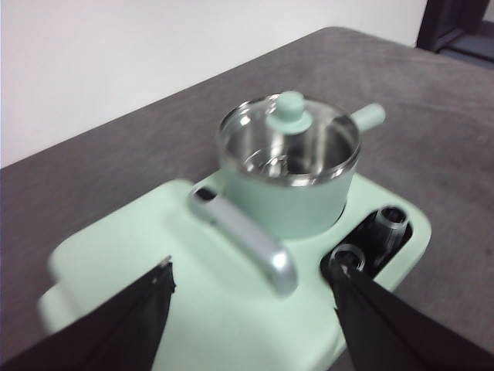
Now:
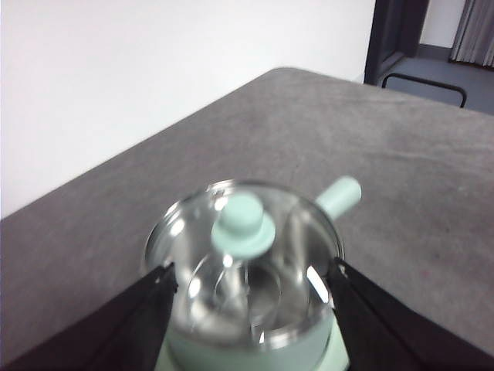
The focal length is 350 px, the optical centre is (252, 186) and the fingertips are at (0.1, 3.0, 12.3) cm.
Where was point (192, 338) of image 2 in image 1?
[247, 174]
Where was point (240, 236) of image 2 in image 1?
[286, 119]
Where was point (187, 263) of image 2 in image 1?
[247, 146]
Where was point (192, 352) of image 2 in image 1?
[245, 187]
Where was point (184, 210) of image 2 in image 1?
[249, 110]
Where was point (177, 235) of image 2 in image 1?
[243, 125]
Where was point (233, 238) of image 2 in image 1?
[280, 121]
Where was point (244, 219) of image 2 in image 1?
[290, 106]
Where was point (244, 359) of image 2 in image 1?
[278, 190]
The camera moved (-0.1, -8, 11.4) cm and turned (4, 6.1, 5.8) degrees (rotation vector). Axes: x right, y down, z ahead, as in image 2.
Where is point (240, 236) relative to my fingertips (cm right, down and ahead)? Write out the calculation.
In image 1: (286, 119)
Lens distortion: small
Without the rotation = (286, 119) rotated by (-4, -6.1, -5.8) degrees = (243, 143)
Disparity in y = 143 - 236 = -93 px
Pixels from centre = 143 - 186 = -43 px
Depth = (focal length * move down - pixels from centre * move ahead) / disparity = (350 * (-8) - (-43) * 11.4) / (-93) = (-2800 - (-490.2)) / (-93) = -2309.8 / (-93) = 24.8 cm
Right of the camera = (x - centre x) * depth / focal length = (240 - 252) * 24.8 / 350 = -0.9 cm
Down from the camera = (y - centre y) * depth / focal length = (236 - 186) * 24.8 / 350 = 3.5 cm
Offset = (right, down, depth) - fingertips = (-0.9, 3.5, 24.8) - (0.1, 3.0, 12.3) = (-1.0, 0.5, 12.5) cm
Between the fingers? no
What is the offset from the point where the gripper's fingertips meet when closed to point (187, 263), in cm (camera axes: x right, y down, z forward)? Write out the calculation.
In image 1: (247, 146)
Lens distortion: small
Without the rotation = (247, 146) rotated by (-4, -6.1, -5.8) degrees = (207, 173)
Disparity in y = 173 - 263 = -90 px
Pixels from centre = 173 - 186 = -13 px
Depth = (focal length * move down - pixels from centre * move ahead) / disparity = (350 * (-8) - (-13) * 11.4) / (-90) = (-2800 - (-148.2)) / (-90) = -2651.8 / (-90) = 29.5 cm
Right of the camera = (x - centre x) * depth / focal length = (187 - 252) * 29.5 / 350 = -5.5 cm
Down from the camera = (y - centre y) * depth / focal length = (263 - 186) * 29.5 / 350 = 6.5 cm
Offset = (right, down, depth) - fingertips = (-5.5, 6.5, 29.5) - (0.1, 3.0, 12.3) = (-5.6, 3.5, 17.2) cm
Between the fingers? no
